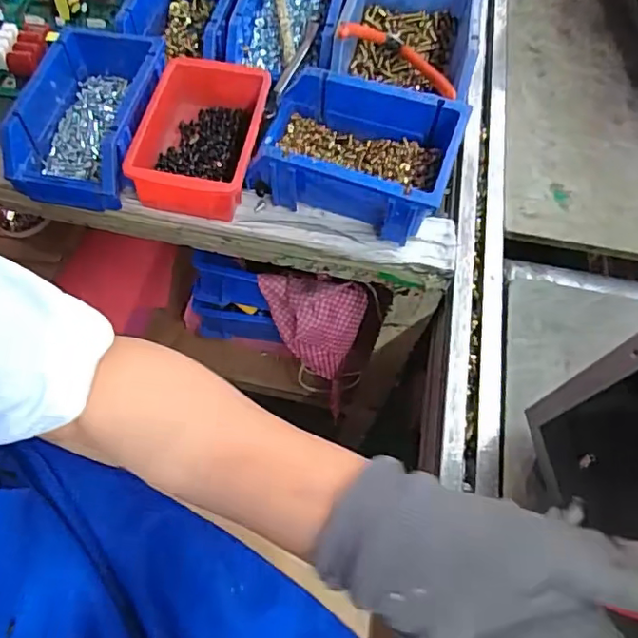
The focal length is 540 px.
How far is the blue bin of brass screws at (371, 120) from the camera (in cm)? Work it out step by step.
Endpoints: (270, 125), (449, 181)
True size ≈ 15.5 cm
Apparent size = √((449 − 270)² + (181 − 125)²) = 188 px
Distance from the camera = focal length × true size / apparent size = 540 × 15.5 / 188 = 44.5 cm
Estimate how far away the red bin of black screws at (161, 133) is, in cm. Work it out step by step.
Endpoints: (214, 61), (173, 213)
True size ≈ 14.1 cm
Apparent size = √((214 − 173)² + (213 − 61)²) = 157 px
Distance from the camera = focal length × true size / apparent size = 540 × 14.1 / 157 = 48.5 cm
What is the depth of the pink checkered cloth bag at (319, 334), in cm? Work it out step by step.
Endpoints: (261, 293), (368, 294)
True size ≈ 12.7 cm
Apparent size = √((368 − 261)² + (294 − 293)²) = 107 px
Distance from the camera = focal length × true size / apparent size = 540 × 12.7 / 107 = 64.1 cm
